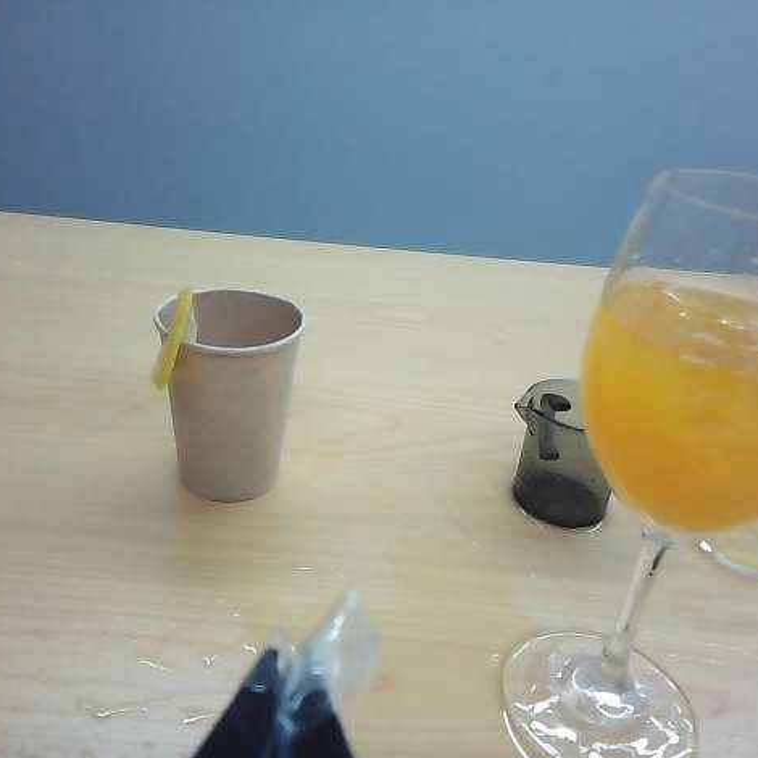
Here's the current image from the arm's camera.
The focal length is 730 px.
Depth-wise, along the approach, the cup at pixel 231,383 lies in front of the fingers by two hundred thirty-two millimetres.
Relative to the jaws, the side-to-side position of the cup at pixel 231,383 is fifty-one millimetres to the left.
